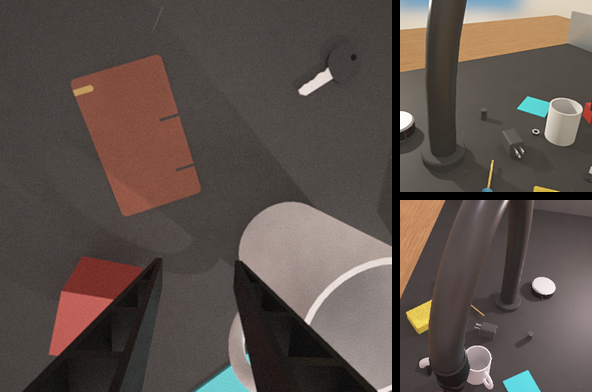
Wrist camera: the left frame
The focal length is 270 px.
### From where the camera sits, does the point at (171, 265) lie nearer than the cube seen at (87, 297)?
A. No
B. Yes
A

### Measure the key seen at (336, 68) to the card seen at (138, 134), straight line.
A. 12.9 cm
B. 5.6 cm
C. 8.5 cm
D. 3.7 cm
A

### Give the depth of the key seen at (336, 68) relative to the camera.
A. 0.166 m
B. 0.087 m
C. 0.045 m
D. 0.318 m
A

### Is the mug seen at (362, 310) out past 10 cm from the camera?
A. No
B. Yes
B

